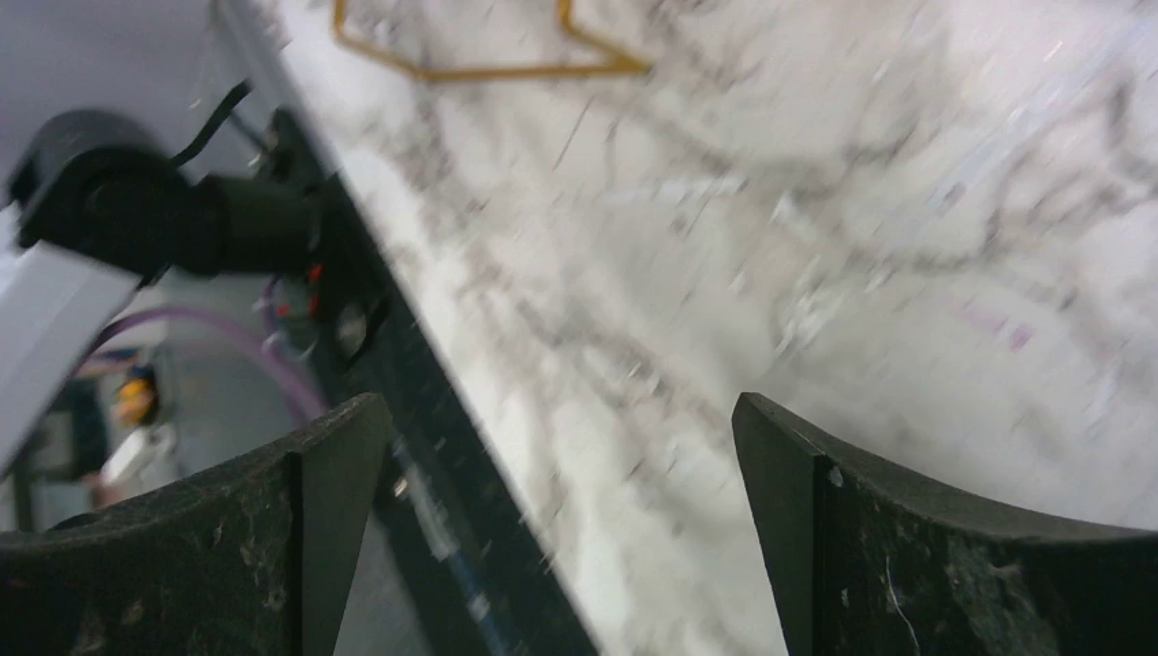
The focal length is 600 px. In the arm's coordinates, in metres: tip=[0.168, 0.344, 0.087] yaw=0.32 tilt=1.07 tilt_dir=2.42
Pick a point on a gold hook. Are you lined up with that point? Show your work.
Gold hook: pixel (624, 64)
Spot straight below the gripper: (713, 384)
Offset right in the image ≈ -0.033 m
Offset up in the image ≈ 0.116 m
Image right, in the arm's axes = (cos(yaw), sin(yaw)) = (cos(0.32), sin(0.32)) = (0.949, 0.315)
Image up, in the arm's axes = (-sin(yaw), cos(yaw)) = (-0.315, 0.949)
Move = offset right · image right + offset up · image up = -0.033 · (0.949, 0.315) + 0.116 · (-0.315, 0.949) = (-0.068, 0.100) m
New position = tip + move = (0.168, 0.344) + (-0.068, 0.100) = (0.100, 0.444) m
Distance to move = √((-0.068)² + 0.100²) = 0.121 m
Lined up (within 0.02 m)? 0.121 ≥ 0.02, so no
